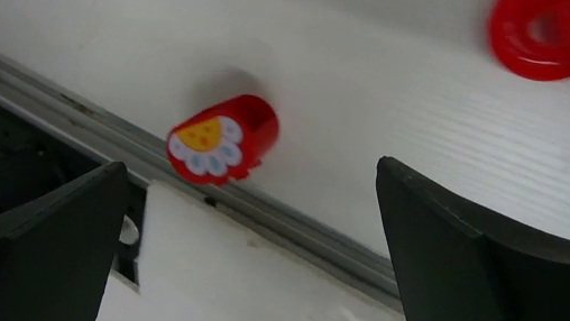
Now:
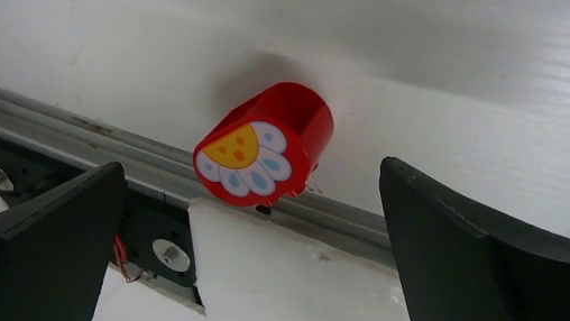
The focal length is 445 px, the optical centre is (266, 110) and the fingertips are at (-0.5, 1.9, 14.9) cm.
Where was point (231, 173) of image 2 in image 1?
[194, 154]
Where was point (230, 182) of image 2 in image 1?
[192, 162]
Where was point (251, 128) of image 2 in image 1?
[218, 121]
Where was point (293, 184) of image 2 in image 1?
[240, 171]
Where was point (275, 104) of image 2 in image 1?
[237, 109]
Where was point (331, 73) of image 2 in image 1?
[286, 92]
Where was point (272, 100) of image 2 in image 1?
[235, 105]
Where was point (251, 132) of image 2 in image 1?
[217, 124]
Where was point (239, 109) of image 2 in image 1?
[209, 109]
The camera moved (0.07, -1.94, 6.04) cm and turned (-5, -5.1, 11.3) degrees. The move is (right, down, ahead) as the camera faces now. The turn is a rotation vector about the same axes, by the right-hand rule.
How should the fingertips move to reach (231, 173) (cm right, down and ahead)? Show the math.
Match in image 1: (194, 154)
Lens distortion: small
Corrected for the turn = (194, 154) rotated by (5, 5.1, -11.3) degrees = (240, 124)
Shift in y = 124 − 173 = -49 px
Pixels from centre = 124 − 110 = 14 px
Depth = (focal length × move down − pixels from centre × move ahead) / shift = (445 × (-1.94) − 14 × 6.04) / (-49) = (-863.3 − 84.56) / (-49) = -947.86 / (-49) = 19.3 cm
Right of the camera = (x − centre x) × depth / focal length = (231 − 266) × 19.3 / 445 = -1.5 cm
Down from the camera = (y − centre y) × depth / focal length = (173 − 110) × 19.3 / 445 = 2.7 cm
Offset = (right, down, depth) − fingertips = (-1.5, 2.7, 19.3) − (-0.5, 1.9, 14.9) = (-1.0, 0.8, 4.4) cm
Is that point where the fingertips would close? no
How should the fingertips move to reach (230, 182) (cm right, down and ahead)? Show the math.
Match in image 1: (192, 162)
Lens distortion: small
Corrected for the turn = (192, 162) rotated by (5, 5.1, -11.3) degrees = (240, 132)
Shift in y = 132 − 182 = -50 px
Pixels from centre = 132 − 110 = 22 px
Depth = (focal length × move down − pixels from centre × move ahead) / shift = (445 × (-1.94) − 22 × 6.04) / (-50) = (-863.3 − 132.88) / (-50) = -996.18 / (-50) = 19.9 cm
Right of the camera = (x − centre x) × depth / focal length = (230 − 266) × 19.9 / 445 = -1.6 cm
Down from the camera = (y − centre y) × depth / focal length = (182 − 110) × 19.9 / 445 = 3.2 cm
Offset = (right, down, depth) − fingertips = (-1.6, 3.2, 19.9) − (-0.5, 1.9, 14.9) = (-1.1, 1.3, 5.0) cm
Is that point where the fingertips would close? no
